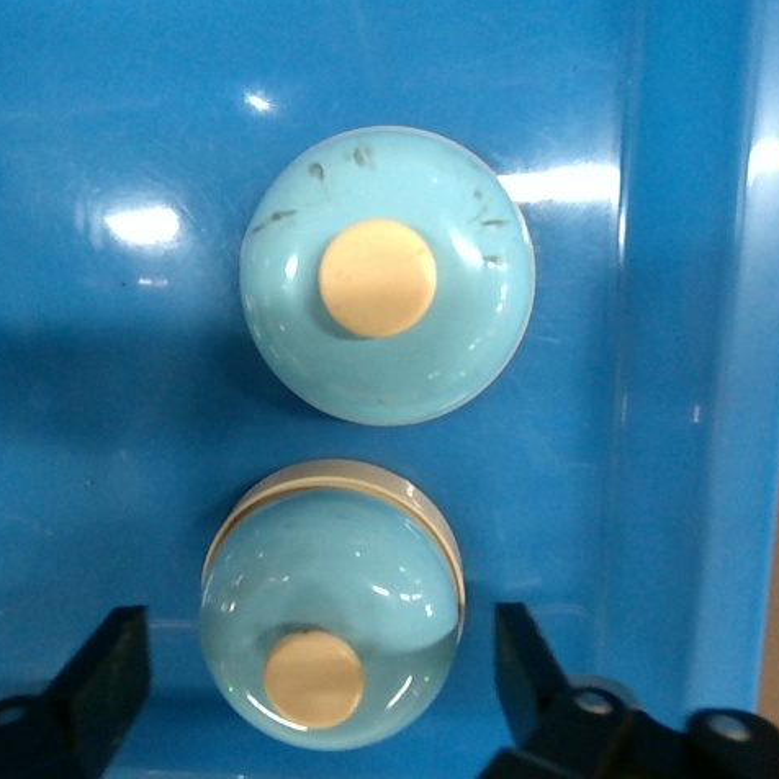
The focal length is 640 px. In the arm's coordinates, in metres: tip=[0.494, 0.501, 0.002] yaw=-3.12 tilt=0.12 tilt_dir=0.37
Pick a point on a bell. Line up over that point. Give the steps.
Bell: at (334, 622)
Going straight down, the gripper lands at: (320, 619)
Error right in the image ~ 0.009 m
Error up in the image ~ 0.020 m
Image right, in the arm's axes = (cos(yaw), sin(yaw)) = (cos(-3.12), sin(-3.12)) = (-1.000, -0.022)
Image up, in the arm's axes = (-sin(yaw), cos(yaw)) = (0.022, -1.000)
Move = error right * image right + error up * image up = 0.009 * (-1.000, -0.022) + 0.020 * (0.022, -1.000) = (-0.009, -0.020) m
New position = tip + move = (0.494, 0.501) + (-0.009, -0.020) = (0.485, 0.481) m
Length of the move = sqrt((-0.009)**2 + (-0.020)**2) = 0.022 m
Lined up before the move (within 0.02 m)? 0.022 >= 0.02, so no
